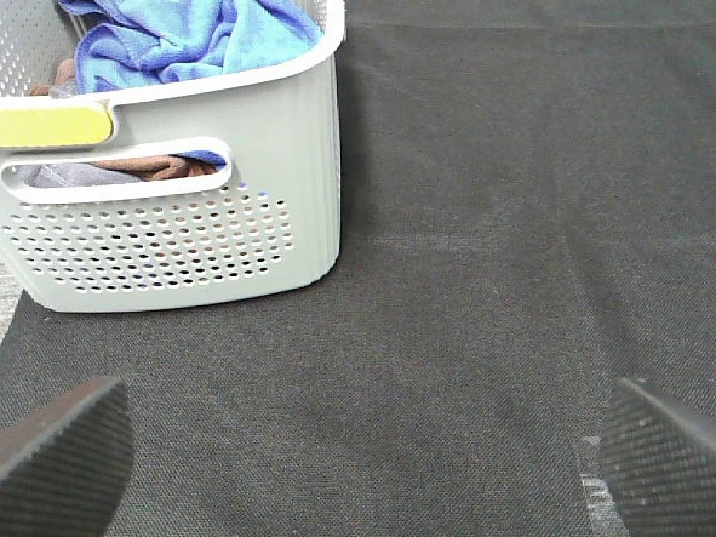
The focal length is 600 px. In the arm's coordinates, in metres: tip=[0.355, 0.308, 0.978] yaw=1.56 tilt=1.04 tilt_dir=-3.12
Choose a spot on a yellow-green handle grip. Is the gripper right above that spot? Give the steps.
Yellow-green handle grip: at (46, 125)
Where the gripper would land: below the picture
Error right in the picture ≈ -0.156 m
Error up in the picture ≈ 0.182 m
Picture right, in the arm's axes = (cos(yaw), sin(yaw)) = (cos(1.56), sin(1.56)) = (0.011, 1.000)
Picture up, in the arm's axes = (-sin(yaw), cos(yaw)) = (-1.000, 0.011)
Move = error right × picture right + error up × picture up = -0.156 × (0.011, 1.000) + 0.182 × (-1.000, 0.011) = (-0.184, -0.154) m
Goal = tip + move = (0.355, 0.308) + (-0.184, -0.154) = (0.171, 0.154) m
Distance to move = √((-0.184)² + (-0.154)²) = 0.240 m
Lined up (within 0.02 m)? 0.240 ≥ 0.02, so no
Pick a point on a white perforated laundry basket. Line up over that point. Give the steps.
White perforated laundry basket: at (193, 232)
Where the gripper would land: below the picture
Error right in the picture ≈ -0.114 m
Error up in the picture ≈ 0.200 m
Picture right, in the arm's axes = (cos(yaw), sin(yaw)) = (cos(1.56), sin(1.56)) = (0.011, 1.000)
Picture up, in the arm's axes = (-sin(yaw), cos(yaw)) = (-1.000, 0.011)
Move = error right × picture right + error up × picture up = -0.114 × (0.011, 1.000) + 0.200 × (-1.000, 0.011) = (-0.201, -0.112) m
Goal = tip + move = (0.355, 0.308) + (-0.201, -0.112) = (0.154, 0.196) m
Distance to move = √((-0.201)² + (-0.112)²) = 0.230 m
Lined up already (within 0.02 m)? 0.230 ≥ 0.02, so no
